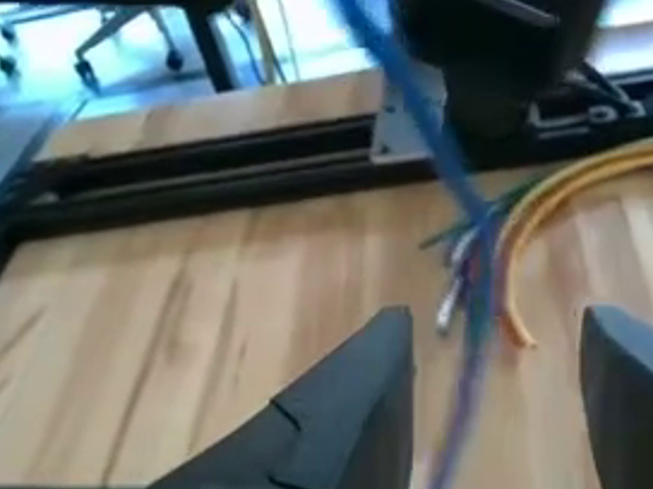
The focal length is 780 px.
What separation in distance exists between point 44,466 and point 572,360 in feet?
0.949

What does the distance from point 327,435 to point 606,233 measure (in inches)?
17.18

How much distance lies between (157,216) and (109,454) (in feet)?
0.723

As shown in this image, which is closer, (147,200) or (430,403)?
(430,403)

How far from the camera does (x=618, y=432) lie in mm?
87

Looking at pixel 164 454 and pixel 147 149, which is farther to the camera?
pixel 147 149

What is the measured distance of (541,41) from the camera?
12.3 centimetres

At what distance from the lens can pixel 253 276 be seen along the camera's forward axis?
0.525 m

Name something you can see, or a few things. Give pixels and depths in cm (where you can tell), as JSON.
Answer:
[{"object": "thin blue cord", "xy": [404, 80]}, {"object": "pale wooden table", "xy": [118, 355], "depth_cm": 49.6}]

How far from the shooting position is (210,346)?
0.482 m

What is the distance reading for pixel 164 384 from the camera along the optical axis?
0.466 metres

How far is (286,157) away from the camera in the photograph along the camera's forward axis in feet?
2.067

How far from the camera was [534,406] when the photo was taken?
381 mm

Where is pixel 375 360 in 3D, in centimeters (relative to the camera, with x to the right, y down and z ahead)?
(0.6, 1.3, 8.5)

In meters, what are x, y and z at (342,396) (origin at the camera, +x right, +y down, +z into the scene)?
(0.002, 0.015, 0.077)

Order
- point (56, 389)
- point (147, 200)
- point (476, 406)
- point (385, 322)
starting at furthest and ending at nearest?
1. point (147, 200)
2. point (56, 389)
3. point (476, 406)
4. point (385, 322)

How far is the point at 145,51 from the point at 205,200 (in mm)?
2865

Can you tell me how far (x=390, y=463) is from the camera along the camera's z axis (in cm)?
8.3
